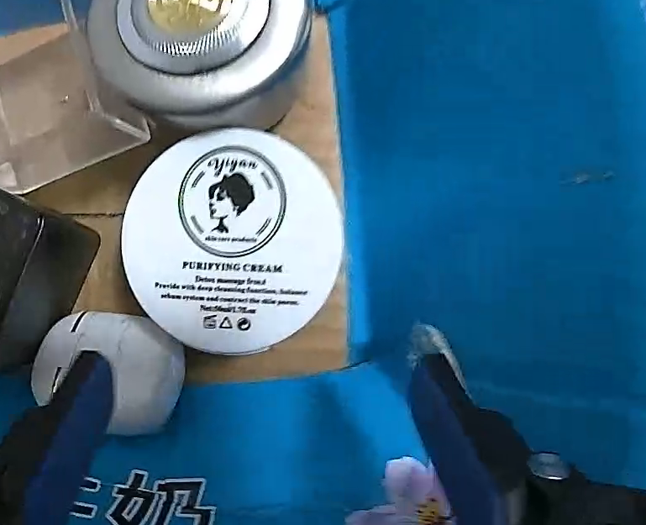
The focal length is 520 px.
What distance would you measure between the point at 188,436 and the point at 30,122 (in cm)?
14.0

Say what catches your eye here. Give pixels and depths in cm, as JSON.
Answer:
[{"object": "blue cardboard box", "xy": [506, 124], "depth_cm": 12.7}, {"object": "white egg-shaped case", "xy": [129, 370], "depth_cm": 15.9}, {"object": "white cream jar", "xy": [233, 243], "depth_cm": 14.6}, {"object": "black charger block", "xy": [8, 281], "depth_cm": 13.5}]

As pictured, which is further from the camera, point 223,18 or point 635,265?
point 223,18

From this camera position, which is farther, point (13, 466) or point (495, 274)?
point (495, 274)

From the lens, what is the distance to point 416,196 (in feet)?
0.53

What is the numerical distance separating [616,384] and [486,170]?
6.6cm

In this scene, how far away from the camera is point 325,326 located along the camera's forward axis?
0.609ft

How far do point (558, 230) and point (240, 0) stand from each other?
0.10 m

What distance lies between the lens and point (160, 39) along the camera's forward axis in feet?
0.42

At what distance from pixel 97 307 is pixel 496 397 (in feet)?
0.48

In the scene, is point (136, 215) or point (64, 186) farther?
point (64, 186)

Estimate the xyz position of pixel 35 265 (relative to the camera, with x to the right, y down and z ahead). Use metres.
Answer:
(-0.088, 0.002, 0.143)

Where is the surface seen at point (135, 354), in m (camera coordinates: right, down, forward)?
(-0.061, 0.031, 0.161)

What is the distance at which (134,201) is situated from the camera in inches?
5.74

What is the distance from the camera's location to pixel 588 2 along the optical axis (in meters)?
0.10

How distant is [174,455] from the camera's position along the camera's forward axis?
157 millimetres

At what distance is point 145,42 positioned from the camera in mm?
129

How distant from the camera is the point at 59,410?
0.279ft
